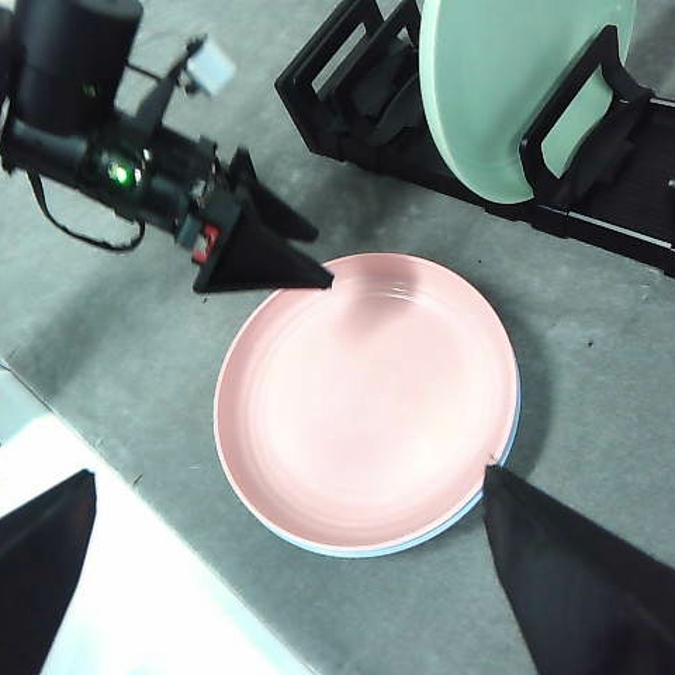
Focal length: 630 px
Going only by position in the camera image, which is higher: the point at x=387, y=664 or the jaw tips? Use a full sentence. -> In the camera image, the jaw tips appear higher than the point at x=387, y=664.
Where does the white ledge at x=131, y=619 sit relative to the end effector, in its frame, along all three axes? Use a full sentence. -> To bring the fingertips to the white ledge at x=131, y=619, the gripper must move 10.9 centimetres to the left, 26.7 centimetres down and 23.2 centimetres forward.
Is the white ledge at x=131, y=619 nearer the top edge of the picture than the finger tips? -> No.
